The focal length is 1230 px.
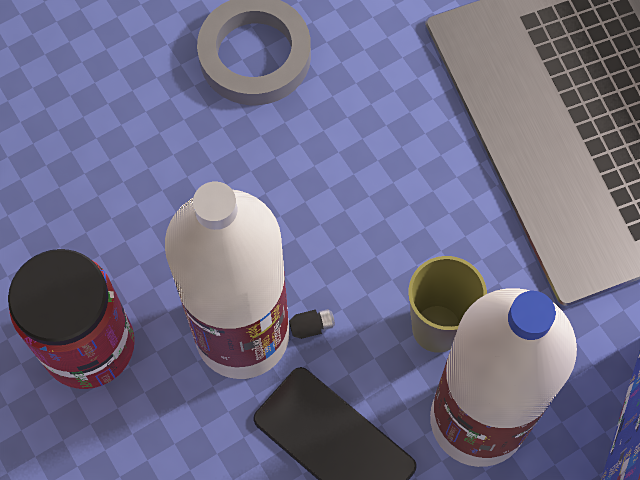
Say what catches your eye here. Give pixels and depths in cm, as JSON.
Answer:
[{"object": "cup", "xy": [442, 300], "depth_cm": 113.4}]

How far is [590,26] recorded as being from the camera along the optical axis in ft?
4.09

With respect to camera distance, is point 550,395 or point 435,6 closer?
point 550,395

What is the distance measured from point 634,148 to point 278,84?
0.35 meters

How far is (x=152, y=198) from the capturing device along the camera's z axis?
46.89 inches

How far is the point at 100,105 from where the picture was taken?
122.8 centimetres

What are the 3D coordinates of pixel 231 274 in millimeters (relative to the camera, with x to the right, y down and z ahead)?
(-65, 25, 895)

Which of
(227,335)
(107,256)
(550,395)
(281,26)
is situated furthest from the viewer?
(281,26)

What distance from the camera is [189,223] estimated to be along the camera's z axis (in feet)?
2.90

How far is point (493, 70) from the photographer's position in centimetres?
122.8

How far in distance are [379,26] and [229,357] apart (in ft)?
1.32

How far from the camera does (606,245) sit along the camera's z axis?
1.16 m

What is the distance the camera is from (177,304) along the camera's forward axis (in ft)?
3.78

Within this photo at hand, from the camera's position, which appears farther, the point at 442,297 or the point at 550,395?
the point at 442,297

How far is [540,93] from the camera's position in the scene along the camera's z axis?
121.8 cm

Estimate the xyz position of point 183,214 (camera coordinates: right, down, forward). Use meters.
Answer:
(-0.101, -0.019, 0.904)

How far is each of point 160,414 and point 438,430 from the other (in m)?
0.25

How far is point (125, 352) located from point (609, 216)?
473mm
